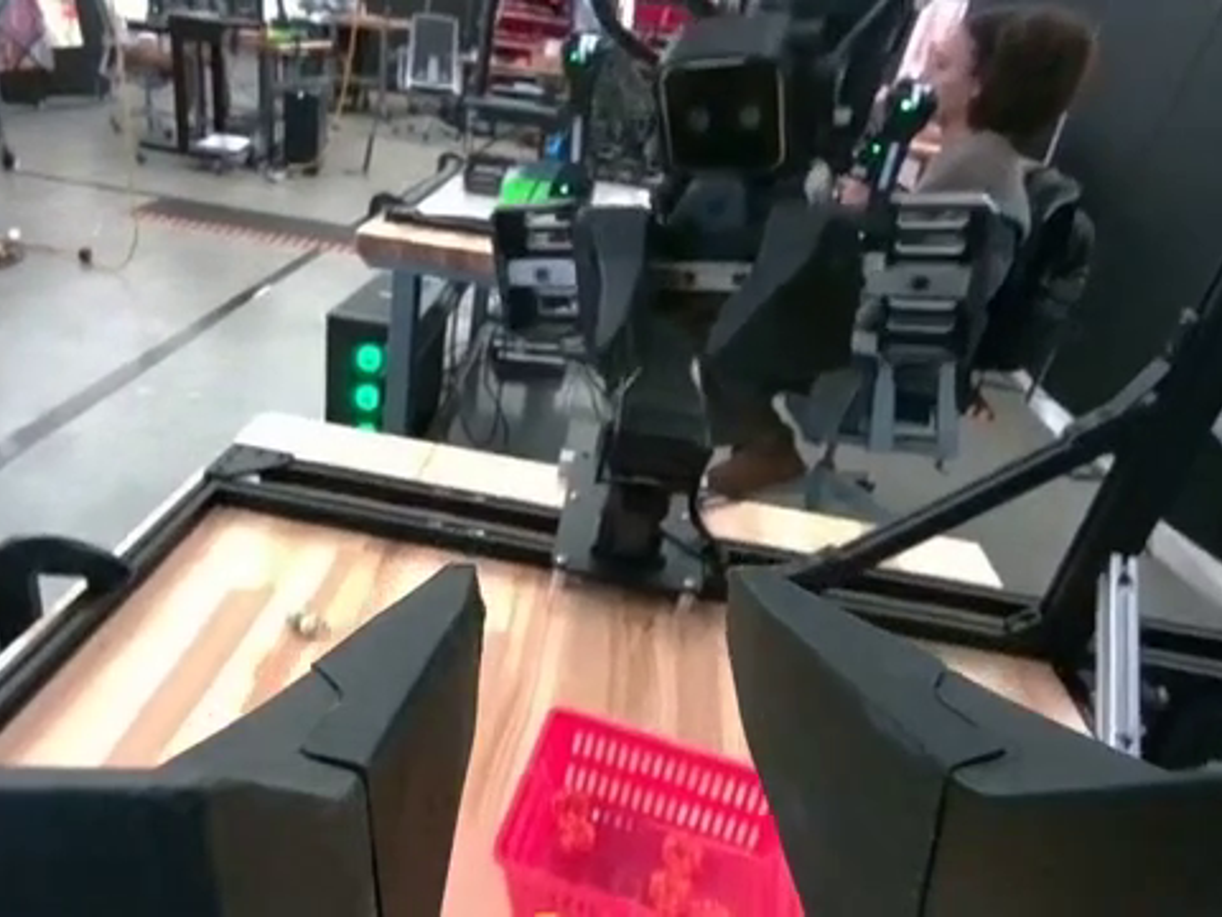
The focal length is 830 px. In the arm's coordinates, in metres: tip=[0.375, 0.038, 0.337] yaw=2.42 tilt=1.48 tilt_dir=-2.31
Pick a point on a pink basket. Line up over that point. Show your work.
Pink basket: at (668, 790)
Spot straight below the gripper: below the picture
Gap right in the picture ≈ 0.100 m
Gap up in the picture ≈ 0.266 m
Picture right, in the arm's axes = (cos(yaw), sin(yaw)) = (cos(2.42), sin(2.42)) = (-0.751, 0.661)
Picture up, in the arm's axes = (-sin(yaw), cos(yaw)) = (-0.661, -0.751)
Move = gap right × picture right + gap up × picture up = 0.100 × (-0.751, 0.661) + 0.266 × (-0.661, -0.751) = (-0.251, -0.134) m
New position = tip + move = (0.375, 0.038) + (-0.251, -0.134) = (0.124, -0.096) m
Length of the move = √((-0.251)² + (-0.134)²) = 0.285 m
Already lined up (within 0.02 m)? 0.285 ≥ 0.02, so no
